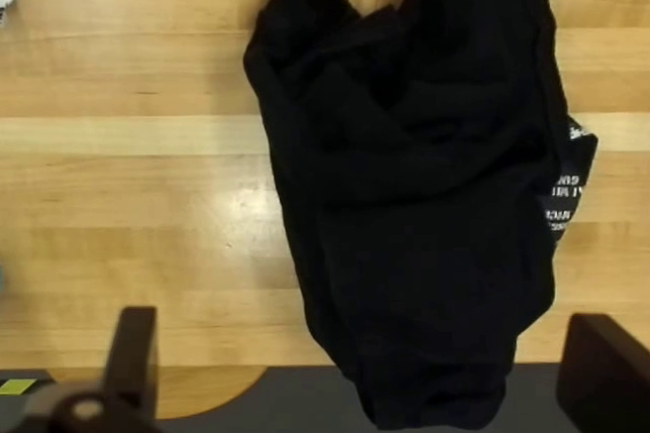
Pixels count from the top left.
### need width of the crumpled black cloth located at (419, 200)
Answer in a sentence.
The breadth of the crumpled black cloth located at (419, 200) is about 19.4 cm.

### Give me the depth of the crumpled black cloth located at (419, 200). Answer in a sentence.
Looking through the camera, the crumpled black cloth located at (419, 200) is about 35.7 cm away.

